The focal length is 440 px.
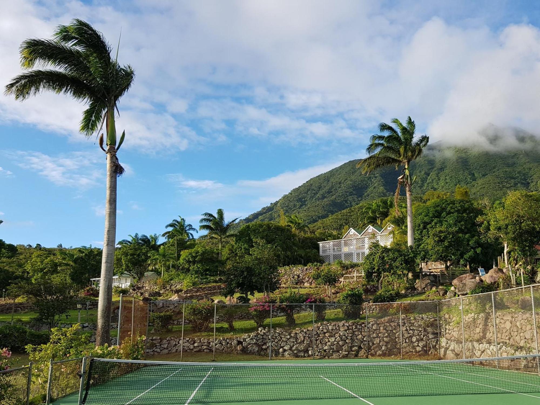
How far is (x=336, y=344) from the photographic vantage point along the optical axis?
780 inches

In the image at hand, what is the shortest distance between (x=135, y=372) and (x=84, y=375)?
559 centimetres

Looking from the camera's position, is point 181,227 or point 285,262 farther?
point 181,227

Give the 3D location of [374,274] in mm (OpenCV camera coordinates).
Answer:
(6845, 4725, 28922)

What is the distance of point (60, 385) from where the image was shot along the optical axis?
10141 mm

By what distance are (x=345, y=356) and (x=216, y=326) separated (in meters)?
6.65

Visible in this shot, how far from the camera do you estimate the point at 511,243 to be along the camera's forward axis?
2309 cm

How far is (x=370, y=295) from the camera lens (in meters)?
27.0

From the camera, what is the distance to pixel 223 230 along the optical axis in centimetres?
5297

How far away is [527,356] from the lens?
9.88 metres

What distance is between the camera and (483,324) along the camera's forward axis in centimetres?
1505

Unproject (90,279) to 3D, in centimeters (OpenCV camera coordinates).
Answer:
(-2005, 858, 4941)

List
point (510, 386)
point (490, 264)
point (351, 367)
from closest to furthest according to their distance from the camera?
point (510, 386) < point (351, 367) < point (490, 264)

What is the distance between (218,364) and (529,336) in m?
8.65

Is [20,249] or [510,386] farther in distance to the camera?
[20,249]

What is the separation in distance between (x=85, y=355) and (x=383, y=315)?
13.1 meters

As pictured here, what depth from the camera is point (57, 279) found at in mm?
30547

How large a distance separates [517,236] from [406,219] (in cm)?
1797

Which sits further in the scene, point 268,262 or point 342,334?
point 268,262

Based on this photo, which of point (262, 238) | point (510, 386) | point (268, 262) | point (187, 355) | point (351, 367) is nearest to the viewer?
point (510, 386)

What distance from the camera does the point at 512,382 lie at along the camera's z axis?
11734mm

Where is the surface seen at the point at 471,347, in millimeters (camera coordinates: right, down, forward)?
(7113, 5131, 15602)

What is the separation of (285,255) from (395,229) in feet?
45.8
